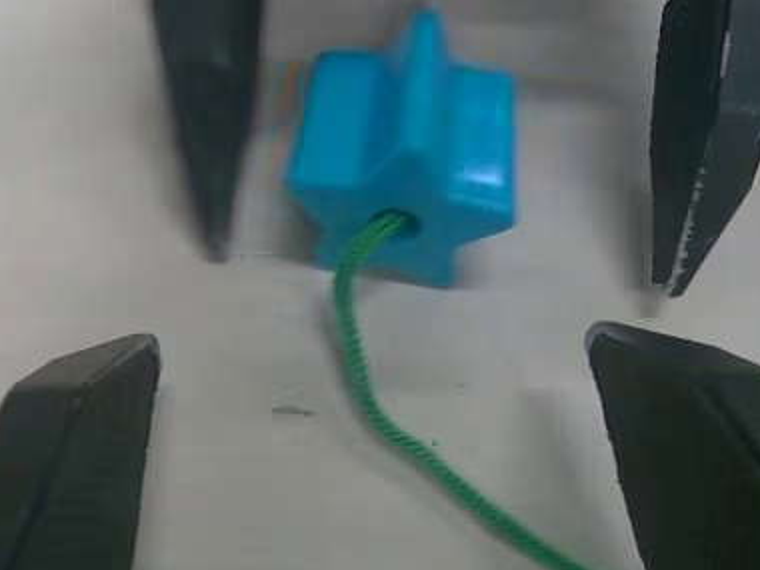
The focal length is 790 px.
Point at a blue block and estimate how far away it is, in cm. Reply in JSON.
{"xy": [409, 131], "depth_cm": 9.9}
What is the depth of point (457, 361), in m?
0.116
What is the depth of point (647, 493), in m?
0.082
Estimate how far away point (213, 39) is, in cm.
11.8
